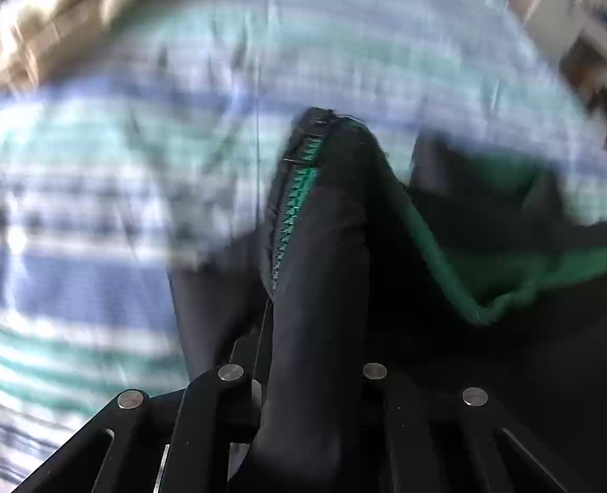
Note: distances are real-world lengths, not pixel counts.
| Euclidean the spot at 51,193–the spot at 427,90 | 45.7 cm |
| the spot at 192,96 depth estimate | 29.1 cm |
| the spot at 205,41 depth from viewpoint | 33.8 cm |
| the spot at 311,369 depth from viewpoint | 7.4 cm |
